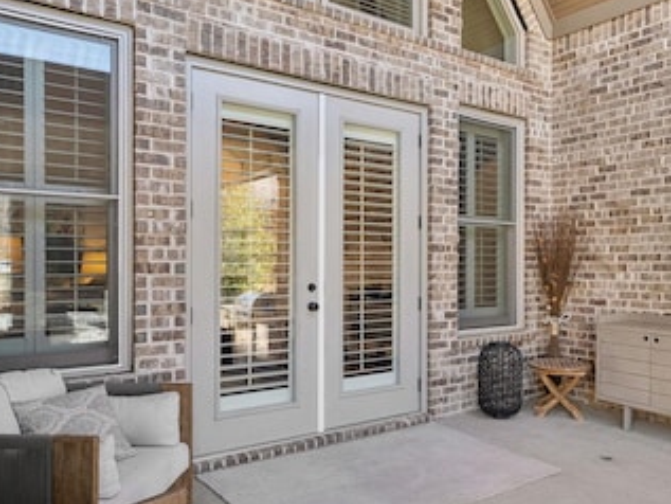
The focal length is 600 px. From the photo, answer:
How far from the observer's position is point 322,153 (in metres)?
4.40

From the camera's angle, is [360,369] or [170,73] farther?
[360,369]

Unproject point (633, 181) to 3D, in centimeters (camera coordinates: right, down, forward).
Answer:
(255, -60, 488)

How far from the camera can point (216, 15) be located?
3975 mm

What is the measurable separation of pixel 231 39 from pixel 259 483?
2.76m

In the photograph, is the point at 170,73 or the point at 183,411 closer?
the point at 183,411

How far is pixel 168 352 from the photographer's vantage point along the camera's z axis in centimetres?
375

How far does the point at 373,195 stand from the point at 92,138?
1.95 metres

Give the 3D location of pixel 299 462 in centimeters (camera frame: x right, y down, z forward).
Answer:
(-22, 140, 397)

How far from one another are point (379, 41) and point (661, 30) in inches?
91.4

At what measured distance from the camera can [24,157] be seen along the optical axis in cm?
347

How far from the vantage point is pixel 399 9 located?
492 centimetres

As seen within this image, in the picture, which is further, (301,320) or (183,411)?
(301,320)

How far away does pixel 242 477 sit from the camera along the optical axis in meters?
3.73

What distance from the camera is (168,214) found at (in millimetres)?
3778

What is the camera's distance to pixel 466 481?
11.4ft

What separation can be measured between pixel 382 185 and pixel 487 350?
165cm

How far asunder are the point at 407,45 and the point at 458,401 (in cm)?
292

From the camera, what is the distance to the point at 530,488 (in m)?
3.35

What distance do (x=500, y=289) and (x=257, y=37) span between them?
3015 mm

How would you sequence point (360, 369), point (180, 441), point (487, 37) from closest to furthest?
point (180, 441) → point (360, 369) → point (487, 37)

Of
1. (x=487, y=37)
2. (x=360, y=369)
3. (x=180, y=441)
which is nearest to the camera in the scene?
(x=180, y=441)

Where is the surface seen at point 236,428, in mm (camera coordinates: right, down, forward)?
(-628, 1165, 3989)
